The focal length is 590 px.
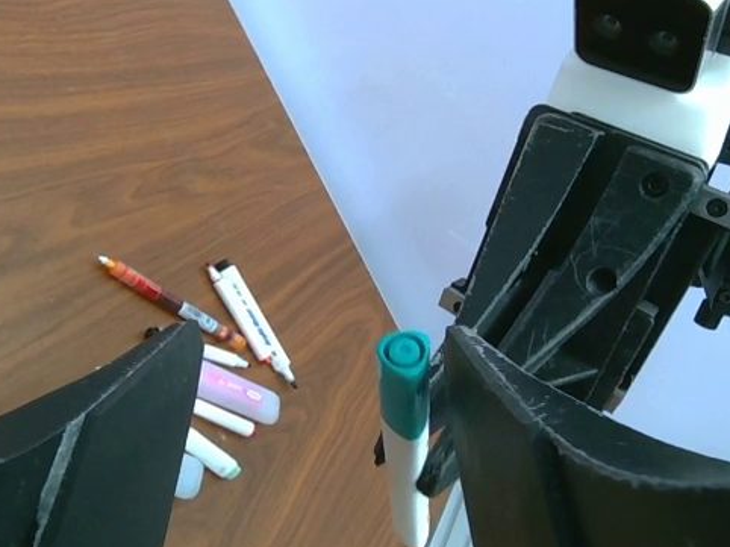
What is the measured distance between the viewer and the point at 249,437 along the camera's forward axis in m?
0.405

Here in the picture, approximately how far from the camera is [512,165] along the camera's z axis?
0.649ft

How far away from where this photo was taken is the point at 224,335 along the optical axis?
0.409m

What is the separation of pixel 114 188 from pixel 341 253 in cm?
25.6

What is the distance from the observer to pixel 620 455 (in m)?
0.074

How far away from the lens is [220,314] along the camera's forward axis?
0.423 metres

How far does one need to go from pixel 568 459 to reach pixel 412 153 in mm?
576

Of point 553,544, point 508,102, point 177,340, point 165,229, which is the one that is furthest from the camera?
point 508,102

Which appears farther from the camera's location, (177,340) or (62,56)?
(62,56)

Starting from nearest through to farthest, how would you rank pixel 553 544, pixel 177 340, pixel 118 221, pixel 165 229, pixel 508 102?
pixel 553 544, pixel 177 340, pixel 118 221, pixel 165 229, pixel 508 102

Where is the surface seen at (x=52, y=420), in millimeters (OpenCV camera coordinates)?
(-46, 22, 87)

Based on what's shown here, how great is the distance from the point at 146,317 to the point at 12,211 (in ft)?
0.321

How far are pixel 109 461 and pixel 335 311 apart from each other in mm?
451

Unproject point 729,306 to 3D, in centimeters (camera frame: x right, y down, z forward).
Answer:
(14.9, 1.3, 24.3)

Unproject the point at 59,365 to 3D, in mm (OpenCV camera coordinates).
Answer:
(-162, 49, 312)

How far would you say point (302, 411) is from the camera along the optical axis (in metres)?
0.460

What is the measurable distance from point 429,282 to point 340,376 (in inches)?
7.64

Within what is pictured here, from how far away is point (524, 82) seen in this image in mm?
561

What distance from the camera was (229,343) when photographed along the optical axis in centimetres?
41.6

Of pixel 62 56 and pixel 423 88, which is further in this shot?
pixel 423 88

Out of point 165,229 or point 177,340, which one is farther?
point 165,229

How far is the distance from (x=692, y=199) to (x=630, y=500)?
14.7 cm

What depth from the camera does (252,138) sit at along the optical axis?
53.5cm
